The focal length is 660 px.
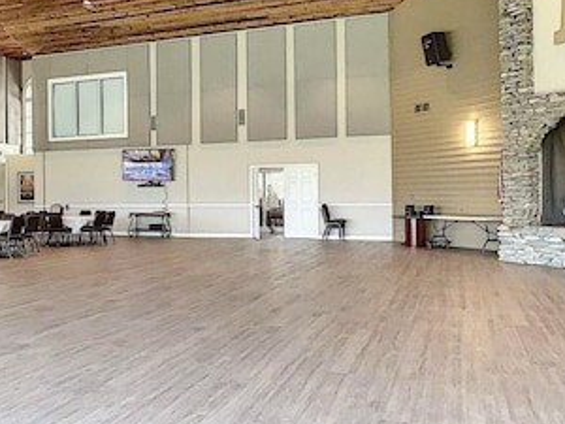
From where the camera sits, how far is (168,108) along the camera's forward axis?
57.5ft

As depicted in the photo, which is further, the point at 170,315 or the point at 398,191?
the point at 398,191

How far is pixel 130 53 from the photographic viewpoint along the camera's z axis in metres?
17.9

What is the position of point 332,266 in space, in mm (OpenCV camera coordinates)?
(712, 840, 10466)

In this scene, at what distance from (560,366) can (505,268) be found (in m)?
5.86

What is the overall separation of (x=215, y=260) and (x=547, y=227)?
506 cm

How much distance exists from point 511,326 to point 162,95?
44.0 feet

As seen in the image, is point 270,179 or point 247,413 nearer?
point 247,413

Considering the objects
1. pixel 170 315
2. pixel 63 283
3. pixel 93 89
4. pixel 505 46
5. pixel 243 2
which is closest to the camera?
pixel 170 315

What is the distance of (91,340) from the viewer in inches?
194

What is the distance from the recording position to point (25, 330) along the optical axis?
5.19 meters

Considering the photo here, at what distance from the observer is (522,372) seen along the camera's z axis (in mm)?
4368

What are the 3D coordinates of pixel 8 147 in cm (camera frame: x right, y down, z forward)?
(-943, -221, 2169)

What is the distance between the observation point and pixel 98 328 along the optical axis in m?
5.35

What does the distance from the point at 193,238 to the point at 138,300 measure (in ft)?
32.9

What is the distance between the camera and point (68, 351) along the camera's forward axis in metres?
4.55

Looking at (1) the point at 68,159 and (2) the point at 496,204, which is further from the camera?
(1) the point at 68,159

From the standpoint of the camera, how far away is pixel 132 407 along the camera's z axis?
3.39m

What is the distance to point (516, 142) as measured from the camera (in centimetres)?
1065

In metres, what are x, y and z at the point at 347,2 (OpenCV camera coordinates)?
(1.38, -4.71, 15.44)

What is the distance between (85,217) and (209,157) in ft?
14.1

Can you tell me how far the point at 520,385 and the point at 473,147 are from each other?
973 centimetres

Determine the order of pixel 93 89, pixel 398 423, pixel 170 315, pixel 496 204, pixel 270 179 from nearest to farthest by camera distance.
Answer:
pixel 398 423
pixel 170 315
pixel 496 204
pixel 93 89
pixel 270 179
